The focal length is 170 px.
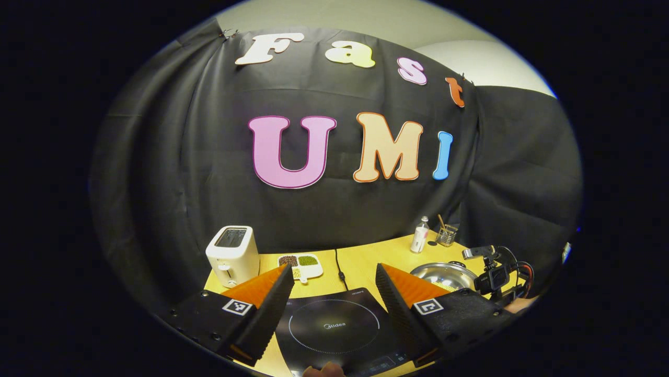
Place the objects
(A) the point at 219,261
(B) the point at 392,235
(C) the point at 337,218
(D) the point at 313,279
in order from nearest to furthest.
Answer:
(A) the point at 219,261
(D) the point at 313,279
(C) the point at 337,218
(B) the point at 392,235

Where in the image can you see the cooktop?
(334, 330)

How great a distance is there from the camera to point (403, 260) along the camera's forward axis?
1.887 ft

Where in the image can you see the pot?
(444, 274)

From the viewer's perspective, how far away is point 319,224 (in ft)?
2.06

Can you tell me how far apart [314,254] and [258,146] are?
0.50 m

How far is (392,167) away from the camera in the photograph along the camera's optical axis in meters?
0.62

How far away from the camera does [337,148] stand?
56.6 cm

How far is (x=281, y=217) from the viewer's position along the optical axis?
595 mm

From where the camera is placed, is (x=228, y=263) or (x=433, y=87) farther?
(x=433, y=87)

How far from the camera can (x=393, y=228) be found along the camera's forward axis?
0.74 meters

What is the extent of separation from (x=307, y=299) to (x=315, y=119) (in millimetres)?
613

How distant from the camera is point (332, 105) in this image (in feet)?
1.71

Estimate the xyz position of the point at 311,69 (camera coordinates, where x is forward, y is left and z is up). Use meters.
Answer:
(0.476, 0.089, 0.533)

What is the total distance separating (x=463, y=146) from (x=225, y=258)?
1236mm

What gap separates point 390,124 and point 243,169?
58.4 centimetres

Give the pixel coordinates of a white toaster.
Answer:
[232,254]

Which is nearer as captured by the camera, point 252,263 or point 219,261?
point 219,261

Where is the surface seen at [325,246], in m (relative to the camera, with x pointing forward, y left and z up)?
(0.658, 0.037, -0.260)

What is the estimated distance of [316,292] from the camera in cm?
40.1
